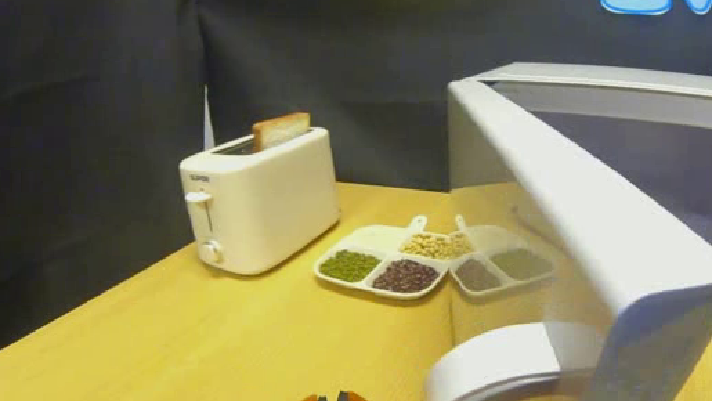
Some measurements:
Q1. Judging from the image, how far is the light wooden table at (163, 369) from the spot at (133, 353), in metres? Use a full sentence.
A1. In the real scene, the light wooden table at (163, 369) and the spot at (133, 353) are separated by 0.056 m, point to point.

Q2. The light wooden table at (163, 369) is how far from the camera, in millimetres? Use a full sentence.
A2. In camera coordinates, the light wooden table at (163, 369) has a depth of 378 mm.

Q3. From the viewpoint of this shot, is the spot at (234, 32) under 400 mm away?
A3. no

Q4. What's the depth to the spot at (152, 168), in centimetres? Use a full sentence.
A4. The range from the camera to the spot at (152, 168) is 84.6 cm.

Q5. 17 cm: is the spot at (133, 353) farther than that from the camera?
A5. yes

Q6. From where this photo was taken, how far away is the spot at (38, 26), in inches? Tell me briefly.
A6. The depth of the spot at (38, 26) is 23.2 in.

